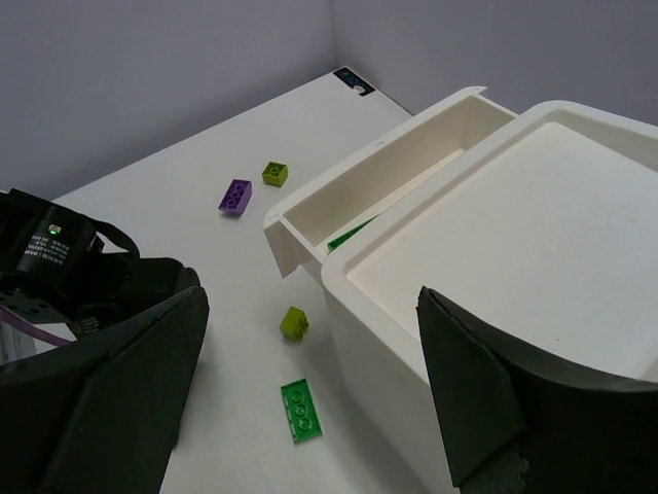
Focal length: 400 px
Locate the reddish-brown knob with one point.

no reddish-brown knob visible

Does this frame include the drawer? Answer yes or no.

yes

